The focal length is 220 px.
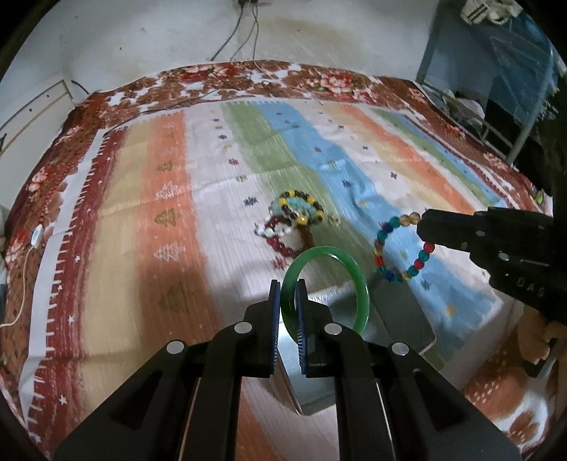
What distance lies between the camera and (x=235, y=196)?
0.332 metres

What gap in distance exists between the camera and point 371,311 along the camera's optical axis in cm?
23.1

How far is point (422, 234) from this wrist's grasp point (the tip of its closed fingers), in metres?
0.102

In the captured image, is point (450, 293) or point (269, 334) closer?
point (269, 334)

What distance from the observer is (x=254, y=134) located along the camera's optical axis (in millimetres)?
473

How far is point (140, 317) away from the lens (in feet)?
0.621

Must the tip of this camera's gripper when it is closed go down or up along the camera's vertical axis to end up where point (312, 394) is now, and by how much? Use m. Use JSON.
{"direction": "down", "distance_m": 0.122}

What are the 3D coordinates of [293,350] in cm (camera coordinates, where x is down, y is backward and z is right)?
(11.3, -19.1, 0.7)

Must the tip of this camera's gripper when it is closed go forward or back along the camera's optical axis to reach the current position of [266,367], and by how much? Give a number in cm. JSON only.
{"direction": "back", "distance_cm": 6.5}

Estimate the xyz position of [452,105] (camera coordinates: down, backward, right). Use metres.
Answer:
(-0.914, -1.006, 1.175)

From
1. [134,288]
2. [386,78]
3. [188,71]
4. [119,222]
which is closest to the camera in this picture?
[134,288]

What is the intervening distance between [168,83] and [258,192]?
788 mm

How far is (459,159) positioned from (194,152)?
938 mm

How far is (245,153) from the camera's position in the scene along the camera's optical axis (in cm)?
41.5

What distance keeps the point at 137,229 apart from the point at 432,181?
2.121ft

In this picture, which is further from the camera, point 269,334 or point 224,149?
point 224,149

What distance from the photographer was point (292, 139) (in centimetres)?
47.3

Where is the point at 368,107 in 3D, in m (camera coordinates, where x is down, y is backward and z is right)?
(-0.554, -0.787, 0.354)

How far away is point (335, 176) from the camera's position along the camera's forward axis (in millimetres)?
404

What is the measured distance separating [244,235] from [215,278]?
7.4cm

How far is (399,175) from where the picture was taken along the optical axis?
0.449 m

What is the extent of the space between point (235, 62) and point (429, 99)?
1125 millimetres

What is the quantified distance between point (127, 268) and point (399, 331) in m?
0.335

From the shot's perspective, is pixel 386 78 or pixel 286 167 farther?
pixel 386 78

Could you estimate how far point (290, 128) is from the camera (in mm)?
511

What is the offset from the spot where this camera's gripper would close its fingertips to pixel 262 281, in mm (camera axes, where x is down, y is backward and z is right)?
(19, -118, -28)

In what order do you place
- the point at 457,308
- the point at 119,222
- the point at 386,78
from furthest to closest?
the point at 386,78 > the point at 119,222 > the point at 457,308
